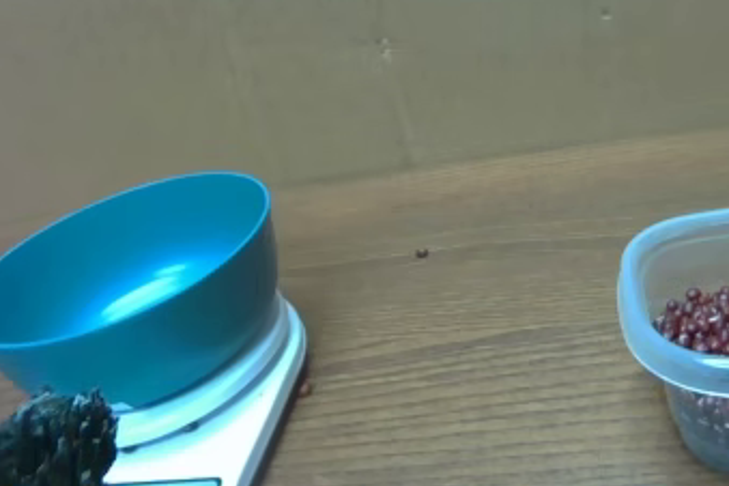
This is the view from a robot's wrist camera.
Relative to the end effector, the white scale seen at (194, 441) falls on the left.
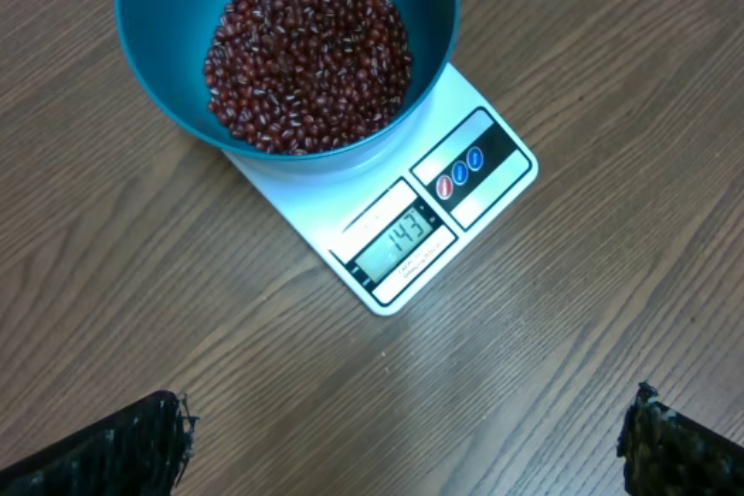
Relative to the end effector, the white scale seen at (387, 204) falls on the left.
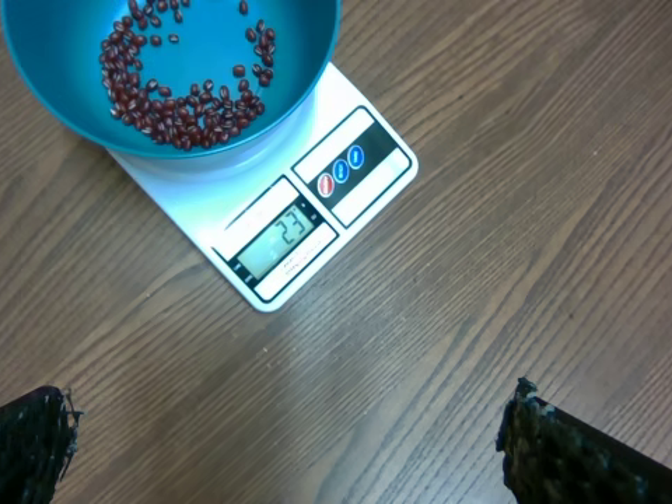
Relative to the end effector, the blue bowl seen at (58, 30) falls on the left.
